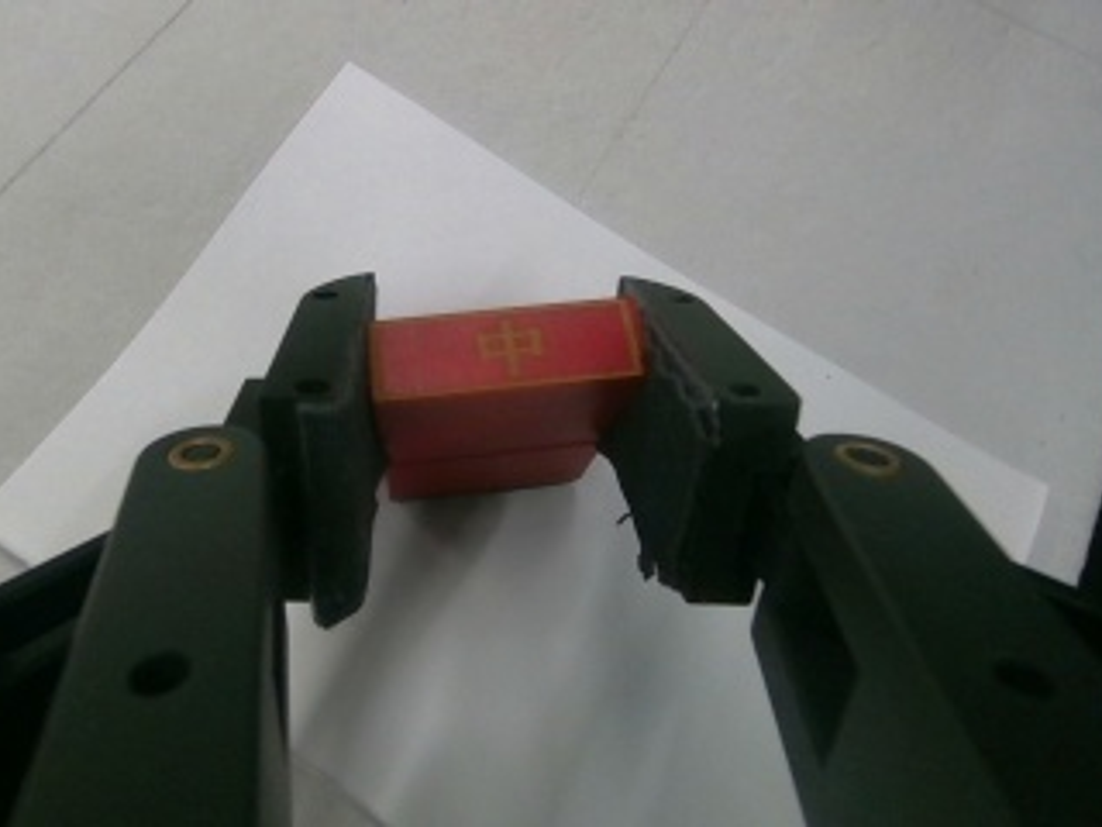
* **width (the red block near (507, 384)):** 0.034 metres.
* **the red block near (507, 384) distance from lens:** 0.095 metres.
